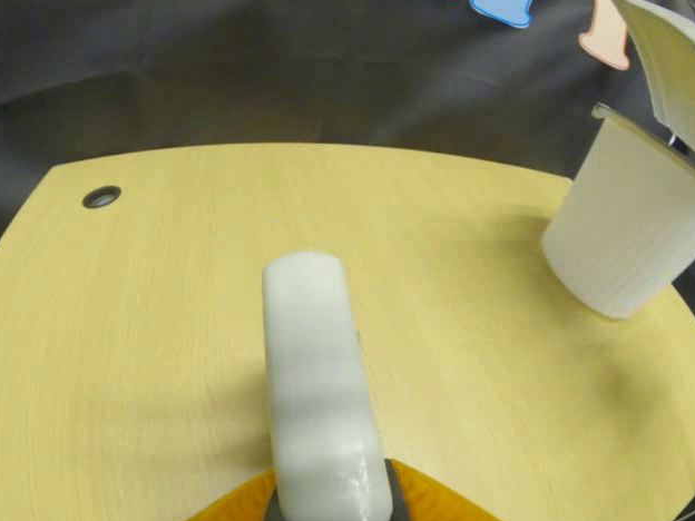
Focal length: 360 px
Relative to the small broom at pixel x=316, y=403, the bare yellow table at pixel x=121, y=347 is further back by 13 cm.
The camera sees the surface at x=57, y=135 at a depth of 45 cm.
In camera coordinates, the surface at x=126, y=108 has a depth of 46 cm.
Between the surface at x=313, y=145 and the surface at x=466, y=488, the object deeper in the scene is the surface at x=313, y=145.
